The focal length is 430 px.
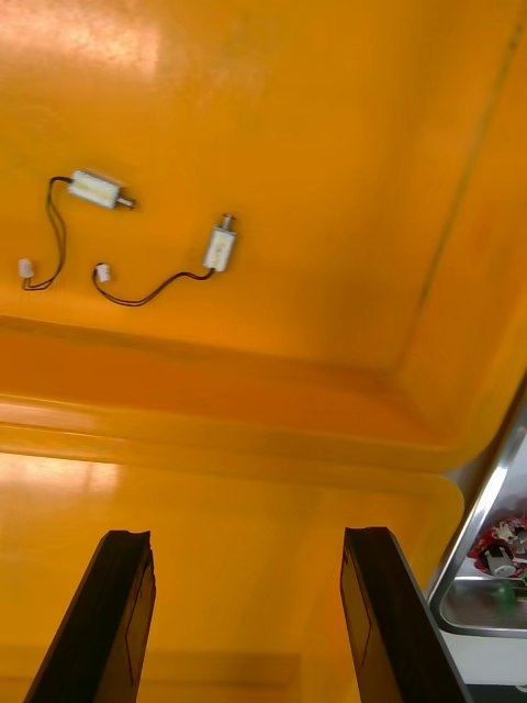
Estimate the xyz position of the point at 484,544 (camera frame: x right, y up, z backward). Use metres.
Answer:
(0.169, -0.148, -0.311)

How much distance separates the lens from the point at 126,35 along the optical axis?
7.17 inches

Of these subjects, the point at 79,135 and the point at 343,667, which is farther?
the point at 343,667

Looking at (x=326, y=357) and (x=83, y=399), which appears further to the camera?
(x=326, y=357)

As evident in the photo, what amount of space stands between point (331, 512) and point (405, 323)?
142 millimetres

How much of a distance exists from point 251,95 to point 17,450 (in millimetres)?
188

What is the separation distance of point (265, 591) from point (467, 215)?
0.951ft

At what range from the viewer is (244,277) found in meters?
0.23

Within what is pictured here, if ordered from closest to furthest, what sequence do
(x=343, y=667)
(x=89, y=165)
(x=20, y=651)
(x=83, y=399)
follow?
1. (x=83, y=399)
2. (x=89, y=165)
3. (x=343, y=667)
4. (x=20, y=651)

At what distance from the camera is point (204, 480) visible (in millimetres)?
277

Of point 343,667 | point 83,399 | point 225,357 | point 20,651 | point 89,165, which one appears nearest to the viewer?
point 83,399

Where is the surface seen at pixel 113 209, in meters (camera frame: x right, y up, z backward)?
(-0.068, 0.064, -0.209)

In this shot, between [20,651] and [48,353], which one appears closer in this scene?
[48,353]

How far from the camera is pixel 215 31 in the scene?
7.26 inches

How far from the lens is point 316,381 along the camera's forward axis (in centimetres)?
23.6

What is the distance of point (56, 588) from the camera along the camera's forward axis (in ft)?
0.99

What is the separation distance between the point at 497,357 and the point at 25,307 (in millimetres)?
228

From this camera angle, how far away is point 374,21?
18.8 cm

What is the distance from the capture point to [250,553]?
0.30m

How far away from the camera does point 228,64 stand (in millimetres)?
190

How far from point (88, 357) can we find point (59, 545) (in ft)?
0.52

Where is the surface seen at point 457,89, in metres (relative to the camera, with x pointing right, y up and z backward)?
(0.096, 0.118, -0.201)

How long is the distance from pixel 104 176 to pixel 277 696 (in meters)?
0.42
